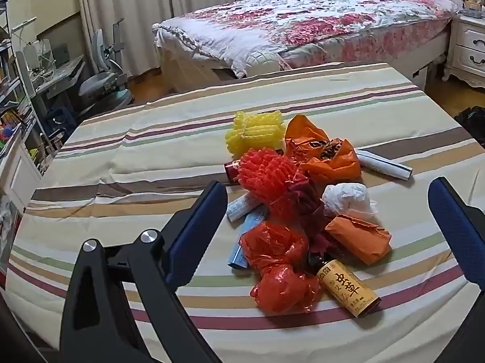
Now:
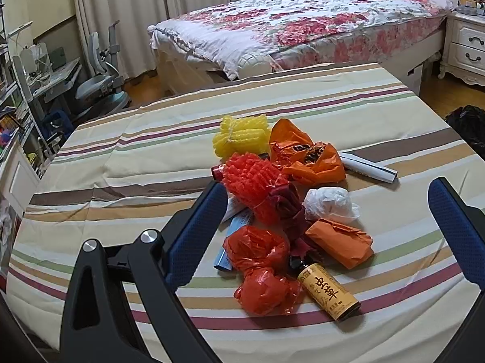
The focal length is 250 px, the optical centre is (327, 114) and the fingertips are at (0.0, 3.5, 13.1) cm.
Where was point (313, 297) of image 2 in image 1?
[333, 294]
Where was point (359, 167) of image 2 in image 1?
[375, 164]
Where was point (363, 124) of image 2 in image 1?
[376, 122]
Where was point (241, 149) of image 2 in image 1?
[256, 145]
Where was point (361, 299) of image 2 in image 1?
[382, 295]
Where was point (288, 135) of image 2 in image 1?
[304, 131]
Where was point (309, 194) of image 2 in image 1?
[328, 190]
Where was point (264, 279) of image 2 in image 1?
[284, 276]
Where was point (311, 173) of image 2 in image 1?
[328, 169]
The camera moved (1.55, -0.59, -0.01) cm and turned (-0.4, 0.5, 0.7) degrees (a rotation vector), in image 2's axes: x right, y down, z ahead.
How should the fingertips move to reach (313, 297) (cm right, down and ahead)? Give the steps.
Same point in image 1: (333, 294)
Lens distortion: too large to triangulate
Depth by eye ≈ 15.3 cm
Right of the camera ≈ -1.0 cm
Down from the camera ≈ 14.1 cm
Offset = (right, down, depth) − fingertips = (-1.0, 14.1, 15.3) − (0.0, 3.5, 13.1) = (-1.0, 10.6, 2.2) cm
Between the fingers? no
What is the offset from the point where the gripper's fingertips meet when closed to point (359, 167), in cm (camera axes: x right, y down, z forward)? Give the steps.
Same point in image 1: (375, 164)
Lens distortion: small
With the camera's turn undone = (375, 164) rotated by (0.4, -0.5, -0.7) degrees = (373, 162)
Parallax in x = 373 − 359 = 14 px
Pixels from centre = 373 − 327 = 46 px
Depth = (focal length × move right − pixels from centre × move ahead) ÷ parallax = (250 × 1.55 − 46 × (-0.01)) ÷ 14 = (387.5 − (-0.46)) ÷ 14 = 387.96 ÷ 14 = 27.7 cm
Right of the camera ≈ 3.7 cm
Down from the camera ≈ 6.1 cm
Offset = (right, down, depth) − fingertips = (3.7, 6.1, 27.7) − (0.0, 3.5, 13.1) = (3.7, 2.6, 14.6) cm
Between the fingers? no
